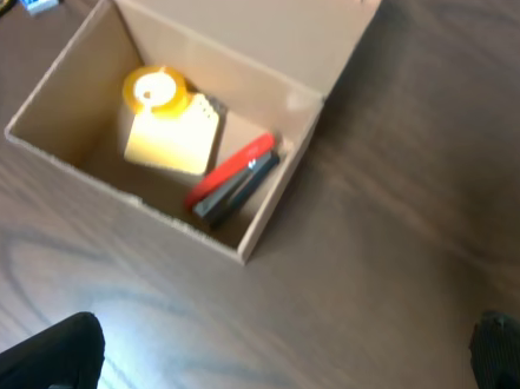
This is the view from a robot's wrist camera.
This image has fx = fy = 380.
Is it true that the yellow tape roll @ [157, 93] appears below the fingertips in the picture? No.
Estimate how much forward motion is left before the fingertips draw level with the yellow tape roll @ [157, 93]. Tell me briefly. Roughly 29.5cm ahead of the tips.
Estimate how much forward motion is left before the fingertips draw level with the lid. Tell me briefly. Roughly 26.3cm ahead of the tips.
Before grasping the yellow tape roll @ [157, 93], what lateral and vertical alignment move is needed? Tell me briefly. Adjust 12.0cm to the left and 1.5cm up.
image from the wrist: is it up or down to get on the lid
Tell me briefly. Up, in the camera frame.
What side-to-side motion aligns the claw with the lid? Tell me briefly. 0.6cm to the right, approximately.
